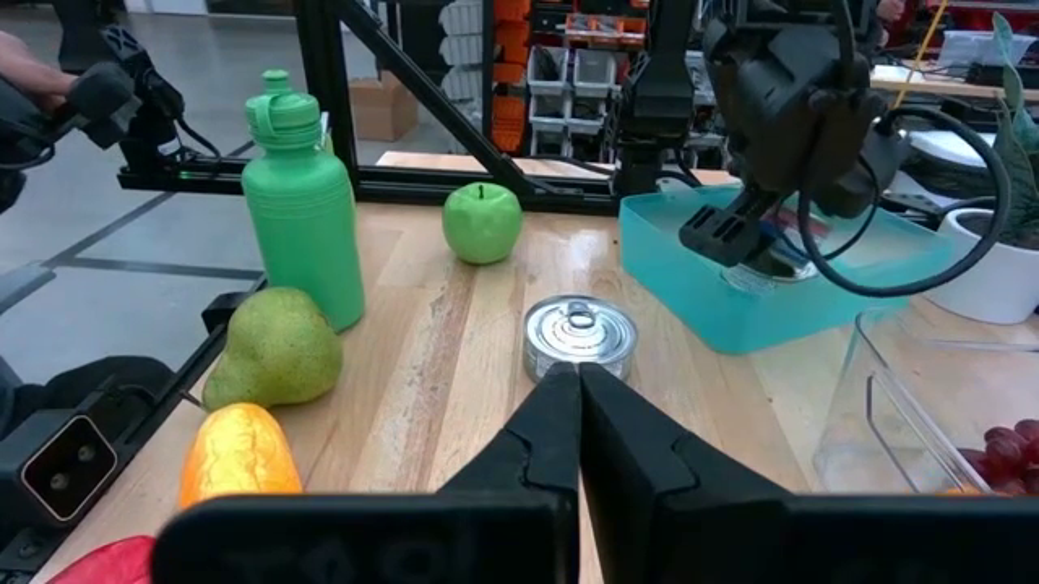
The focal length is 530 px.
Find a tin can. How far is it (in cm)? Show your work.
Pixel: (578, 331)
Opposite edges: (525, 338), (635, 338)
Span in the image = 635 - 525 = 110 px
Actual span ~ 8.1 cm
Depth = focal length * actual span / span in the image = 530 * 8.1 / 110 = 39.0 cm
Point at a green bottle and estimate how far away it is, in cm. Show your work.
Pixel: (294, 179)
Opposite edges: (266, 73), (336, 330)
Span in the image = sqrt((336 - 266)**2 + (330 - 73)**2) = 266 px
Actual span ~ 19.1 cm
Depth = focal length * actual span / span in the image = 530 * 19.1 / 266 = 38.1 cm
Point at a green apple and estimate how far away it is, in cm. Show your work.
Pixel: (481, 208)
Opposite edges: (482, 184), (482, 263)
Span in the image = 263 - 184 = 79 px
Actual span ~ 7.8 cm
Depth = focal length * actual span / span in the image = 530 * 7.8 / 79 = 52.3 cm
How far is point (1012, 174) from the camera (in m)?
0.438
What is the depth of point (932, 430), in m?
0.223
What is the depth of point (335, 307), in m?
0.414
